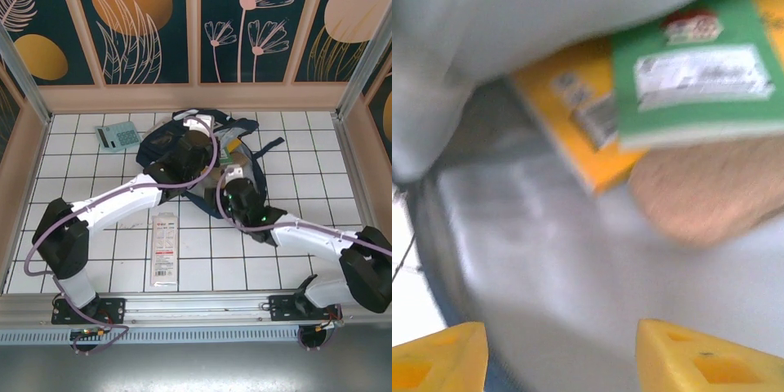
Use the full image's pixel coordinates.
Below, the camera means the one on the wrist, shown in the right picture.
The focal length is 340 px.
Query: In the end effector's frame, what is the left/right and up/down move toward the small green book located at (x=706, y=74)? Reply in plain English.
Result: To line the gripper up with the small green book located at (x=706, y=74), it should move 8.1 centimetres to the right and 5.7 centimetres up.
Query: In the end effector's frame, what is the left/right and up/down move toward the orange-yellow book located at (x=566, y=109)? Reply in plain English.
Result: To line the gripper up with the orange-yellow book located at (x=566, y=109), it should move 0.6 centimetres to the right and 3.5 centimetres up.
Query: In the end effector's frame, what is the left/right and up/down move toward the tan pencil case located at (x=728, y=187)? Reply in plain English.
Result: To line the gripper up with the tan pencil case located at (x=728, y=187), it should move 8.0 centimetres to the right and 1.1 centimetres up.
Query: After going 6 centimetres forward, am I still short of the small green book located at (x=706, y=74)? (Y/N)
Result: Y
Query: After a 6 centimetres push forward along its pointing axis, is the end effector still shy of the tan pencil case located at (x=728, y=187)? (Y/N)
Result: Y
